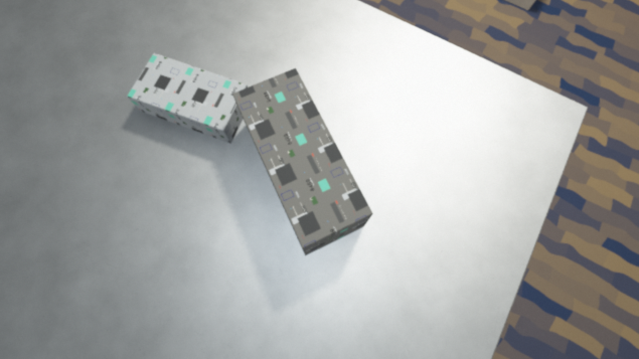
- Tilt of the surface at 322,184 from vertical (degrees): 90°
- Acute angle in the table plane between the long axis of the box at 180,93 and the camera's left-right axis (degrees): 21°
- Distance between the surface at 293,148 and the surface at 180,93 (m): 0.17 m
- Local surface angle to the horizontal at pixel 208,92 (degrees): 0°
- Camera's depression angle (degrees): 74°
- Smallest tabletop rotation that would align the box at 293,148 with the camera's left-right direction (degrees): 64°
